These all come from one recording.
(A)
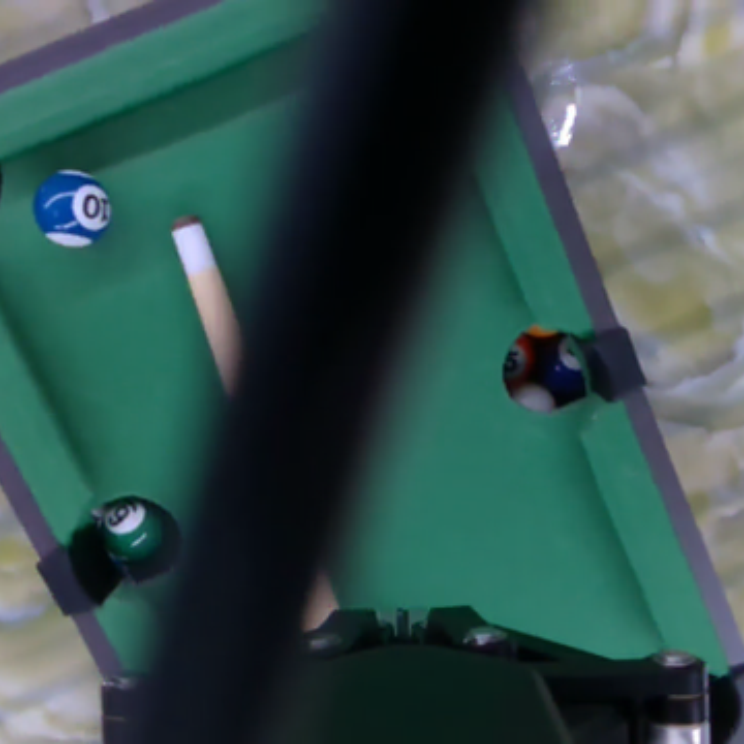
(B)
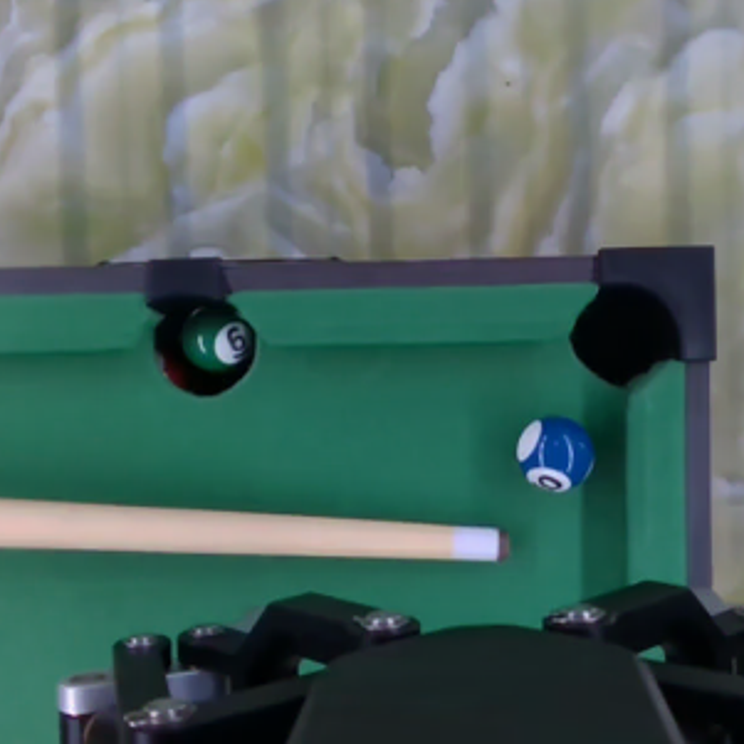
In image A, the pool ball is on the left.
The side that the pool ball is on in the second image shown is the right.
